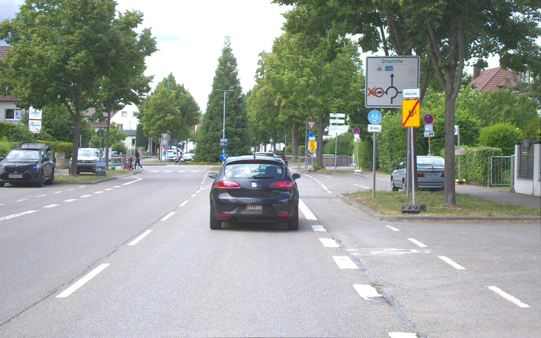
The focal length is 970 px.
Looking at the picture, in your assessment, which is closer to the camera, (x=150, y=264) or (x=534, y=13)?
(x=150, y=264)

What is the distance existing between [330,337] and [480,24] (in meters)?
17.6

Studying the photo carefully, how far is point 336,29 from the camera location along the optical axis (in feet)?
106

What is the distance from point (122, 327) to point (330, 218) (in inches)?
554

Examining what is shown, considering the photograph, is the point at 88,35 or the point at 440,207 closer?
the point at 440,207

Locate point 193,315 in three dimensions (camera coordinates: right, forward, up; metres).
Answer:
(-0.69, 8.91, -1.37)

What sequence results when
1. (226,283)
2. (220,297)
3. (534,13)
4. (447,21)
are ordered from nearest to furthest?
(220,297) → (226,283) → (447,21) → (534,13)

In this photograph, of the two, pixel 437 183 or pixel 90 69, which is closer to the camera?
pixel 437 183

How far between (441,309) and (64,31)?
40.2 meters

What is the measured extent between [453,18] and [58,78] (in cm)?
2757

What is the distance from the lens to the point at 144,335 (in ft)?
26.1

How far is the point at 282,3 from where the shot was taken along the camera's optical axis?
2344 centimetres

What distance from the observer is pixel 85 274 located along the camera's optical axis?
39.0 ft

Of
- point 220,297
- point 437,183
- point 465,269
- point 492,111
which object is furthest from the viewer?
point 492,111

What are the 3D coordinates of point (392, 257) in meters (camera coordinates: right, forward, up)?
(1.82, 14.19, -1.34)

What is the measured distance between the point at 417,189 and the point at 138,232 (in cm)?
1250

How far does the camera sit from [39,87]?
156 ft

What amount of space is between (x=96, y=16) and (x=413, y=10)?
25.5 metres

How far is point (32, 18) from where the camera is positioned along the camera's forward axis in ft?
163

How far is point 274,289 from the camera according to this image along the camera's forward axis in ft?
34.8

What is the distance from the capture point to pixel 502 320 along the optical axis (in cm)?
891

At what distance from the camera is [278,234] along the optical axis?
17929mm

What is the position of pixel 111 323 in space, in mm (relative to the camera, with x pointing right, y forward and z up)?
(-1412, 8656, -1405)
